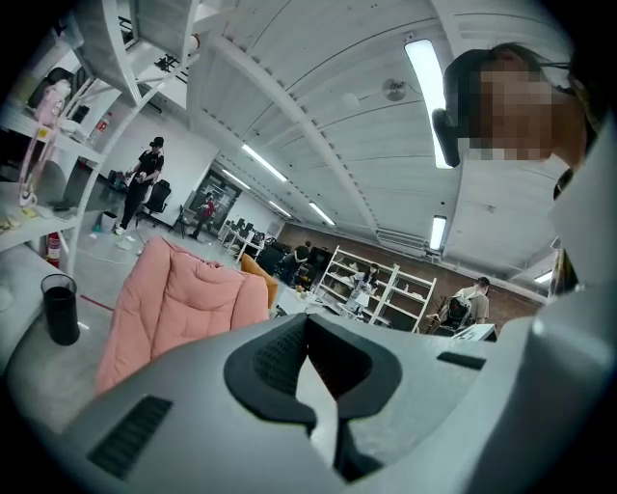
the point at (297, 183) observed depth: 4.01m
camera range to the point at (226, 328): 0.60m
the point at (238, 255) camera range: 4.11m
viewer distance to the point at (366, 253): 4.39m
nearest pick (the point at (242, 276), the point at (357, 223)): the point at (242, 276)
